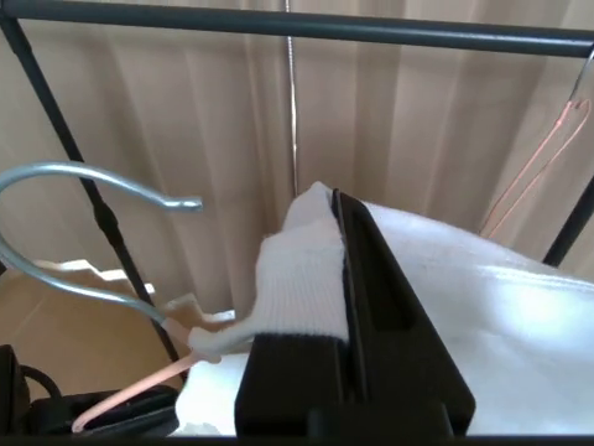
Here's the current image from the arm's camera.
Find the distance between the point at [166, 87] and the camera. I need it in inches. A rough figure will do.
31in
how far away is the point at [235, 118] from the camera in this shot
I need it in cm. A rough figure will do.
81cm
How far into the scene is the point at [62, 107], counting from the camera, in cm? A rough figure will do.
88cm
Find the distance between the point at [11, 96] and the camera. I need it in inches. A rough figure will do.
35in
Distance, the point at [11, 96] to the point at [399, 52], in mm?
833mm
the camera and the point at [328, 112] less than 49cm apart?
nope
